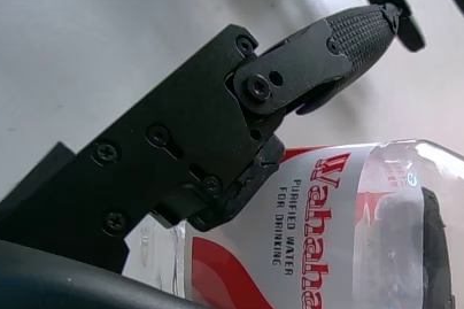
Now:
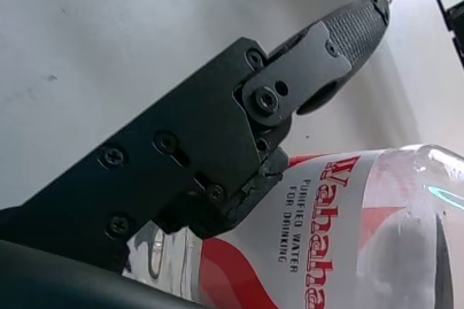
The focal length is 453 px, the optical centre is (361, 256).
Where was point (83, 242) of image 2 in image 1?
on the gripper
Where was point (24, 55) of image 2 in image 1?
out of view
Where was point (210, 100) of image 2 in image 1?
on the gripper
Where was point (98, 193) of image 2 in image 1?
on the gripper
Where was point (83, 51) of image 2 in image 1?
out of view
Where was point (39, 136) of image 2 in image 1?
out of view
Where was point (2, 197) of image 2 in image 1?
out of view
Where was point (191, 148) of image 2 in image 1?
on the gripper
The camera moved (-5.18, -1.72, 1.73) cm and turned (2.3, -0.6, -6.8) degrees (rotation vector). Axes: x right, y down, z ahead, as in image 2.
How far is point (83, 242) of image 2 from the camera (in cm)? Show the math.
Match in image 1: it moves with the camera, so can't triangulate
Estimated depth ≈ 6.6 cm
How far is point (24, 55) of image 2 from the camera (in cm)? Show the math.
Match in image 1: out of view, so can't triangulate
Estimated depth ≈ 12.7 cm
